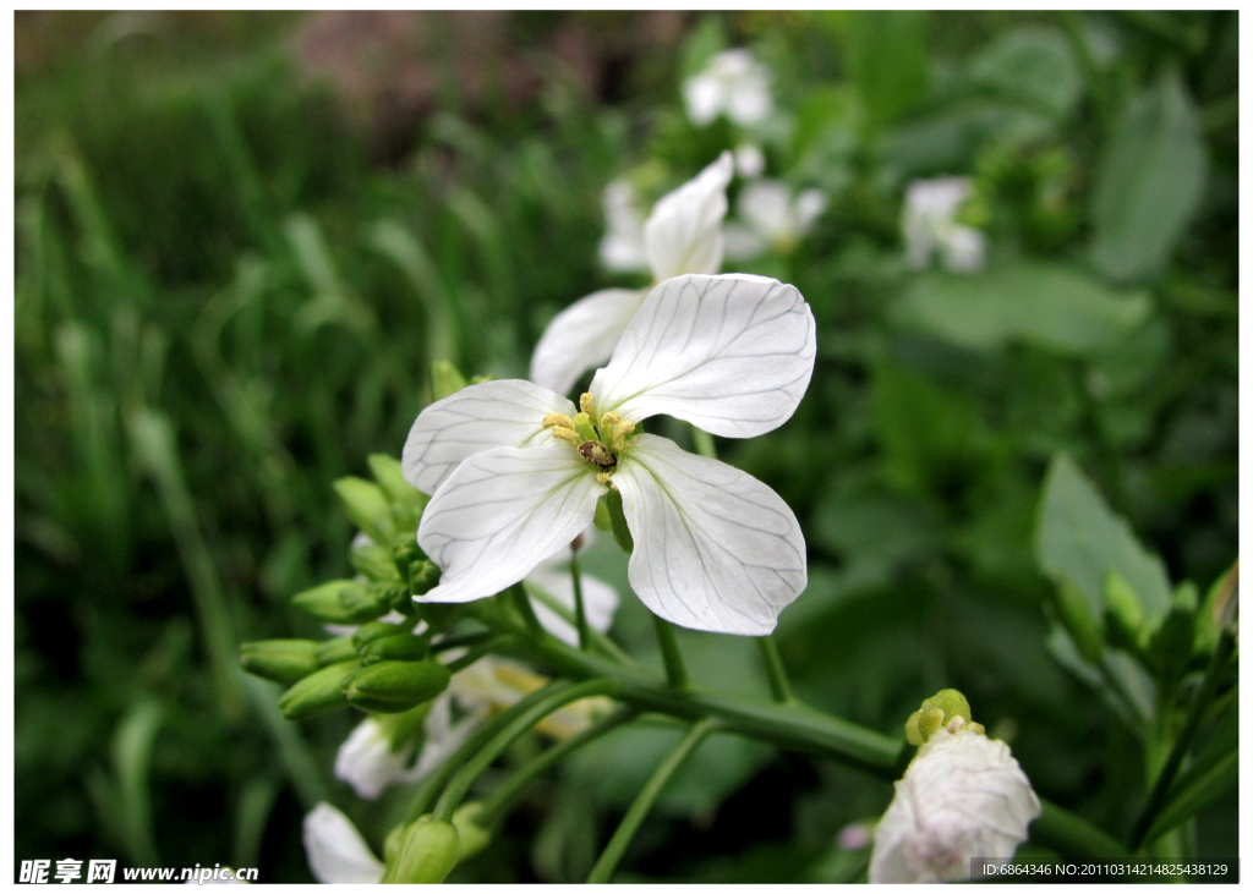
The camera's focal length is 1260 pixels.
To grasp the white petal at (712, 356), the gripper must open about one centimetre.
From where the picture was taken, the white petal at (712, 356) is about eight centimetres away.
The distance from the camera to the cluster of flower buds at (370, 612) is nine centimetres.
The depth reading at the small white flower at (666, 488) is eight centimetres.
